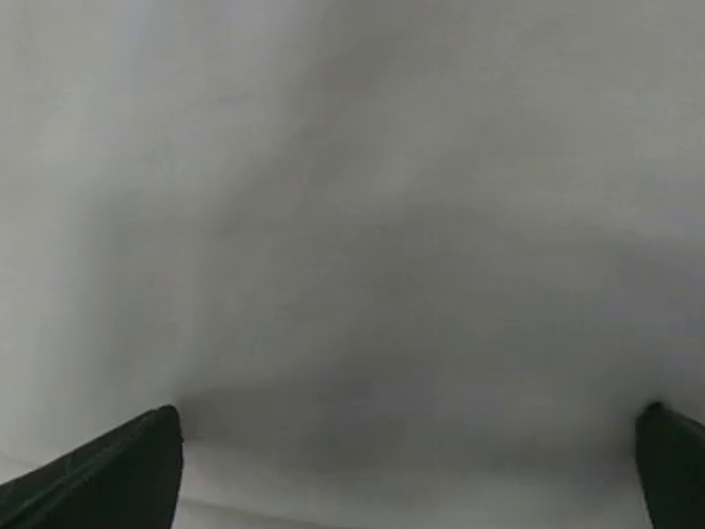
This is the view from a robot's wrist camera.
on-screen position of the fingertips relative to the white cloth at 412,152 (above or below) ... below
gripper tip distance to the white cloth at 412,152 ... 0.051 m
